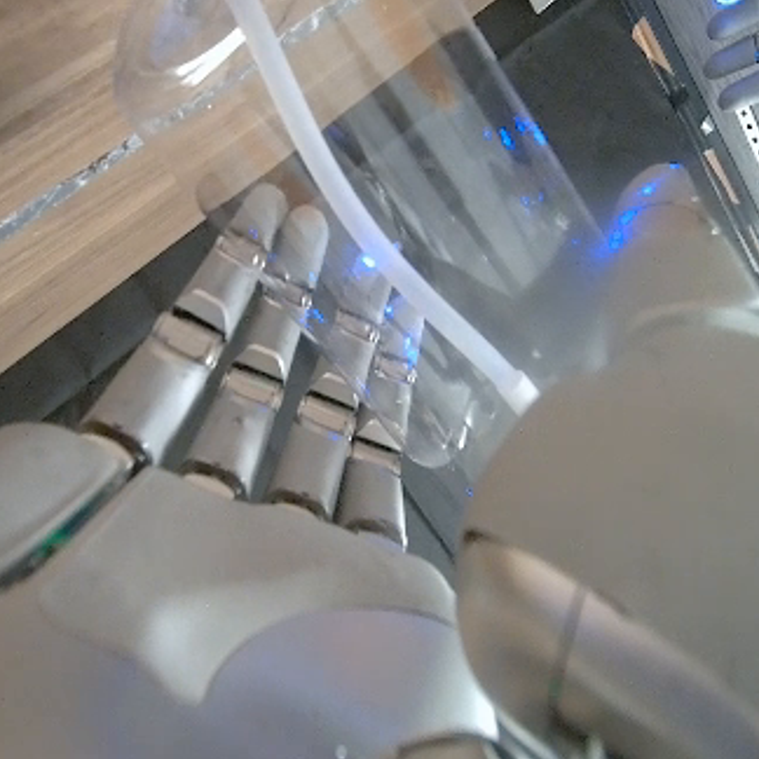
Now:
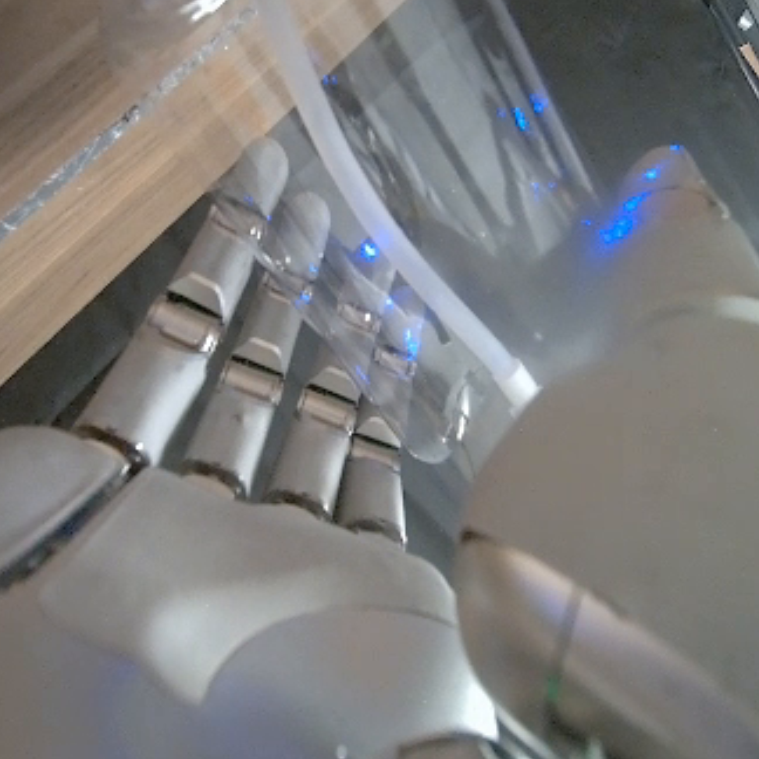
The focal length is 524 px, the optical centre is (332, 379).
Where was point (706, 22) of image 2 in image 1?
[674, 125]
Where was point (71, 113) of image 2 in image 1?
[29, 161]
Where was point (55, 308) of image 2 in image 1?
[5, 346]
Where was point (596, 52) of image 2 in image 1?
[573, 142]
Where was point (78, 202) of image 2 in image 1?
[35, 246]
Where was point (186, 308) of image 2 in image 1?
moved
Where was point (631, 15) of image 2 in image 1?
[606, 111]
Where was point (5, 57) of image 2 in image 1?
out of view
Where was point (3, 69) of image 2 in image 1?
out of view
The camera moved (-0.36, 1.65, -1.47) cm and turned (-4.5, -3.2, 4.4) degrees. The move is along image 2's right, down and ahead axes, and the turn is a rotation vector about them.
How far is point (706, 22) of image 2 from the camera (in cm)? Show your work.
Same point in image 1: (674, 125)
Lens distortion: small, but non-square pixels can throw off triangulation
Depth by eye ~ 80.9 cm
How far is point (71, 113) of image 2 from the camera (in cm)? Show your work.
Same point in image 1: (29, 161)
Lens distortion: small, but non-square pixels can throw off triangulation
Depth by eye ~ 20.7 cm
